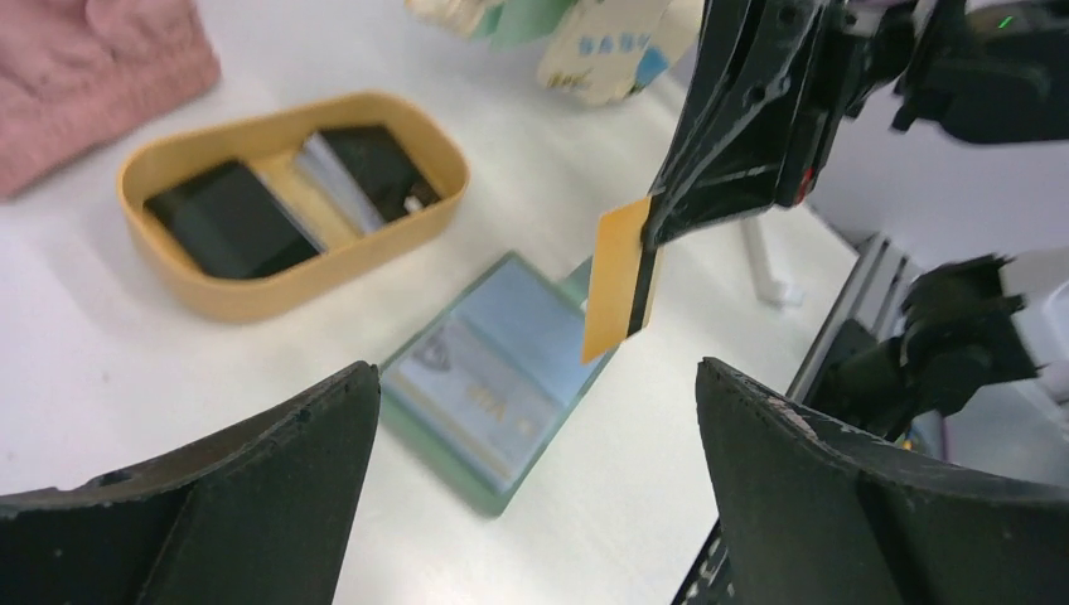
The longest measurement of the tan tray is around 19.0 cm.
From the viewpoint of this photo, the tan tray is 32.3 cm away.
